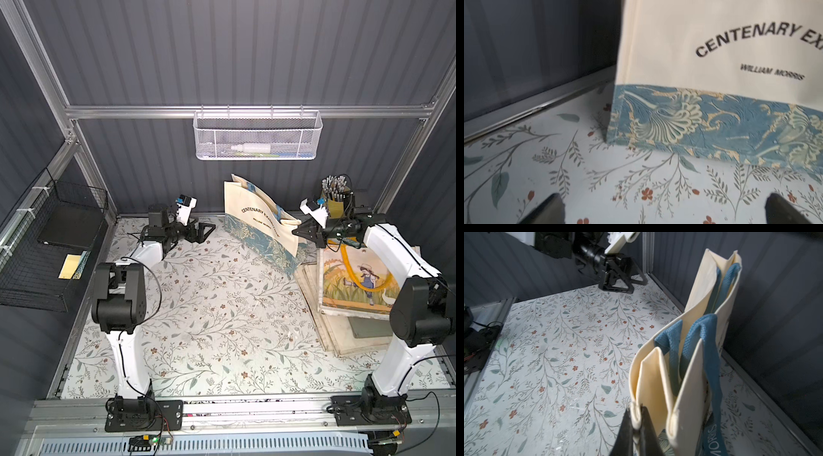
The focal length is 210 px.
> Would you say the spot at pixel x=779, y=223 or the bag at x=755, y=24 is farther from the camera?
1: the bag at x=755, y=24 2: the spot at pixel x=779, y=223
1
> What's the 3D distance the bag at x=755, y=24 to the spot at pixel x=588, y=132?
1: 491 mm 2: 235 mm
2
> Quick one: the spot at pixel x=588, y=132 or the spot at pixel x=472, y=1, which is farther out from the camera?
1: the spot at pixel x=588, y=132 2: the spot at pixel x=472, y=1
1
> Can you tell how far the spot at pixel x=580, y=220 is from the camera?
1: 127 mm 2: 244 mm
2
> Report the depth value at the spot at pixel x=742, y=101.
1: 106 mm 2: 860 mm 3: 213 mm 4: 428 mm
3
